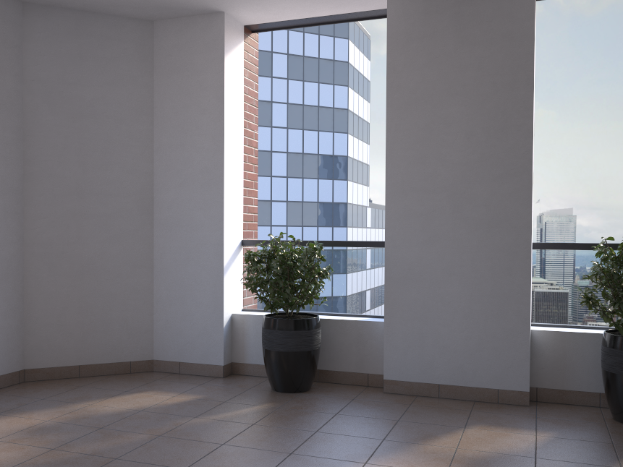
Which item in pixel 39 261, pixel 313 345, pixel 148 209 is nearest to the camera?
pixel 313 345

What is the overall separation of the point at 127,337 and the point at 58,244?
923mm

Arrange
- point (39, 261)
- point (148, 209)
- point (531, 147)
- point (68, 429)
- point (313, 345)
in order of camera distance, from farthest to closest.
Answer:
point (148, 209) → point (39, 261) → point (313, 345) → point (531, 147) → point (68, 429)

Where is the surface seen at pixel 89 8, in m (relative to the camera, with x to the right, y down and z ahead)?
(-1.73, -1.75, 5.01)

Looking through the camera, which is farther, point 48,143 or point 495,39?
point 48,143

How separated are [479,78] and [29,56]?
334 centimetres

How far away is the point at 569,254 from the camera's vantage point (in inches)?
179

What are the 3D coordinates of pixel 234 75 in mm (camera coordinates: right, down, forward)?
(-630, -1284, 5246)

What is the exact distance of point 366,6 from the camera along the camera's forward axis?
4961mm

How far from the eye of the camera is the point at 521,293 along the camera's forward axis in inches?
171

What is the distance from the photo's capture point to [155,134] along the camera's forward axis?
209 inches

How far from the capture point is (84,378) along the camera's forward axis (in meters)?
5.02

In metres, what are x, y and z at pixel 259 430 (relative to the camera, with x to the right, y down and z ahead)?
(-0.30, 1.15, 3.72)

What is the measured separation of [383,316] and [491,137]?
1.57 meters

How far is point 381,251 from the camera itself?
5011 mm

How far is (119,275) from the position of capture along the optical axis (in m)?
5.18

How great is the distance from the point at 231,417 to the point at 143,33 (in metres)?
3.19

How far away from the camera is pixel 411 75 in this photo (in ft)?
15.1

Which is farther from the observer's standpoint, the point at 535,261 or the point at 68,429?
the point at 535,261

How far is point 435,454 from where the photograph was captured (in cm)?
334

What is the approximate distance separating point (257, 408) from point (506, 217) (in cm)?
211

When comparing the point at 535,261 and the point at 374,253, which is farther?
the point at 374,253

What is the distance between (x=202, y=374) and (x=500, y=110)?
9.90 feet
